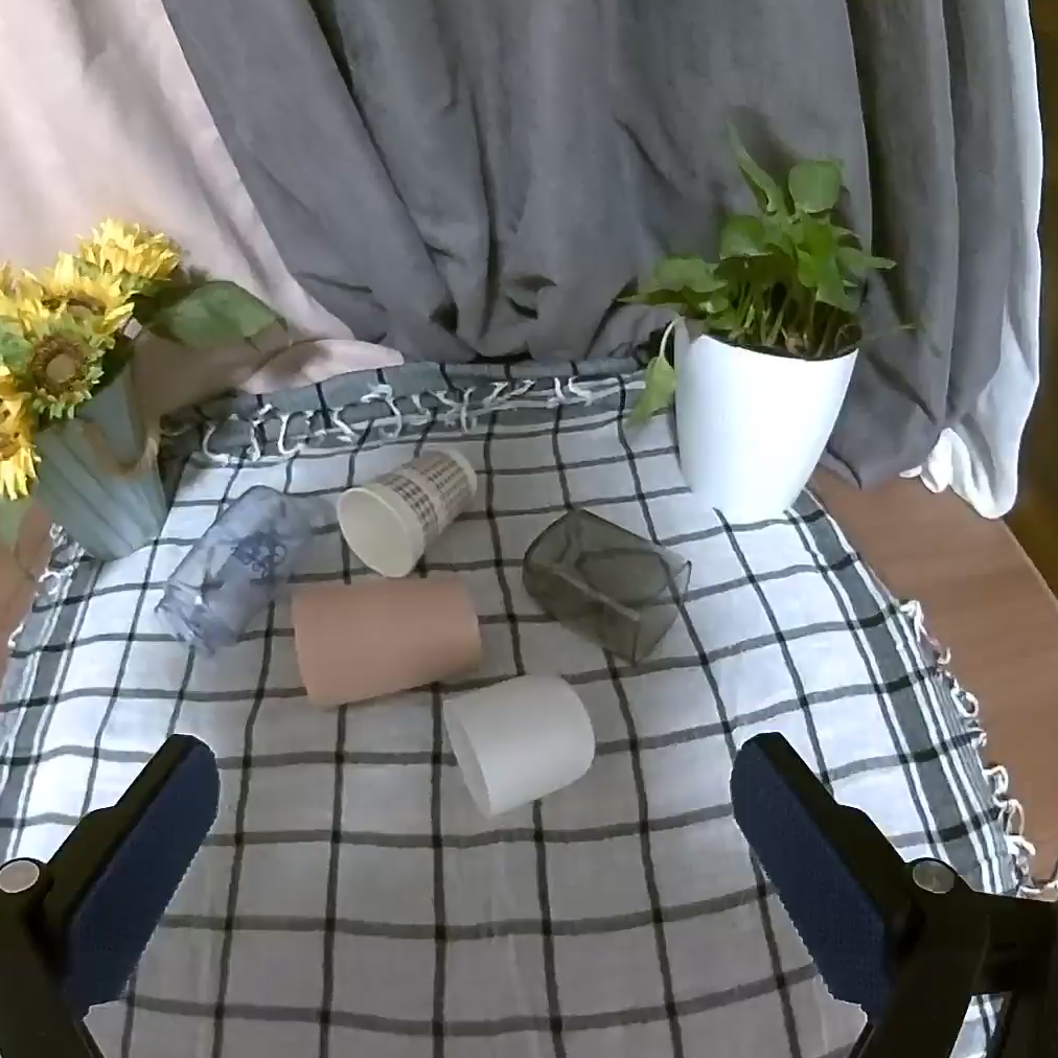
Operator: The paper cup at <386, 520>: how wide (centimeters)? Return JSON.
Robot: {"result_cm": 5.7}
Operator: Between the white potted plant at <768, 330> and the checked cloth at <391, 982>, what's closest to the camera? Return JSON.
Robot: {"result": "checked cloth"}
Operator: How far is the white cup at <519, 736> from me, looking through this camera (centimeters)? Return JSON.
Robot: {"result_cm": 31.0}
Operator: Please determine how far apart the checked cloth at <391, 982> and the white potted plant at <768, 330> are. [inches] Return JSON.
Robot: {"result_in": 19.1}
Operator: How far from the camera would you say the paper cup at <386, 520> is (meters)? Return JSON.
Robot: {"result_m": 0.445}
